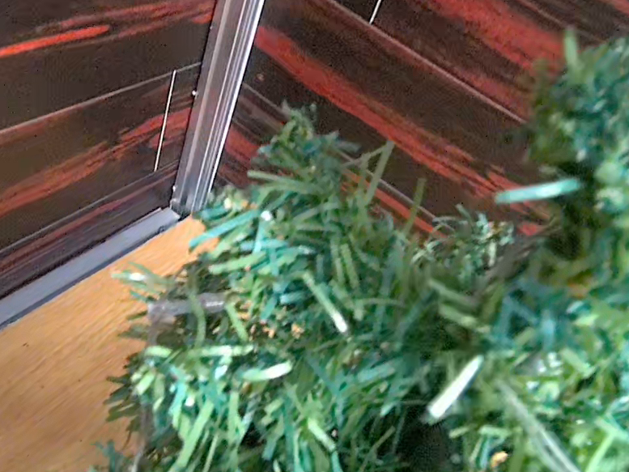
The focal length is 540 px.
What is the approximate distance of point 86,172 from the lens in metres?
0.496

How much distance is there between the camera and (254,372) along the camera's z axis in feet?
0.397

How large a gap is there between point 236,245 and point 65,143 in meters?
0.378

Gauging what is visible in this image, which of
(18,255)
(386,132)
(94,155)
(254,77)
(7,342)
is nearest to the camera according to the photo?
(7,342)

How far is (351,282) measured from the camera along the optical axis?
0.127 metres

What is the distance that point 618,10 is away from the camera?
44.3cm

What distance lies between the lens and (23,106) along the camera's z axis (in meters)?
0.393

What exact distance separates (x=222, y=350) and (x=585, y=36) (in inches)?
17.18

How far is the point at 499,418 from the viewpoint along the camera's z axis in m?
0.114

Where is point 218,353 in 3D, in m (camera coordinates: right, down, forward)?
(-0.022, 0.026, 0.121)

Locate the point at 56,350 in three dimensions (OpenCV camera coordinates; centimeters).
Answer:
(-22.3, 9.3, 44.4)

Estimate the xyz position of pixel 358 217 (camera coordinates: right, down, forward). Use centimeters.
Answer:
(1.0, -0.3, 13.5)

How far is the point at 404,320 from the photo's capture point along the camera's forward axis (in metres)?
0.122

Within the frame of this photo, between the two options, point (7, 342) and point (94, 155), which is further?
point (94, 155)

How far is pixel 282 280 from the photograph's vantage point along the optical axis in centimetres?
12.9

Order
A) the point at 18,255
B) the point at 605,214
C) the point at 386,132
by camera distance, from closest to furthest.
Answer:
1. the point at 605,214
2. the point at 18,255
3. the point at 386,132

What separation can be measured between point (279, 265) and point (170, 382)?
0.037m

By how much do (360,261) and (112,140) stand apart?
439 millimetres

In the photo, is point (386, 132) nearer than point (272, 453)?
No

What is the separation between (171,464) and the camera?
0.384 ft

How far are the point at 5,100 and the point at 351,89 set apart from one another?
30.9cm

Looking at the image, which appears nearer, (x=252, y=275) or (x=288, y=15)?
(x=252, y=275)

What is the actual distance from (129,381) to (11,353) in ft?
1.184
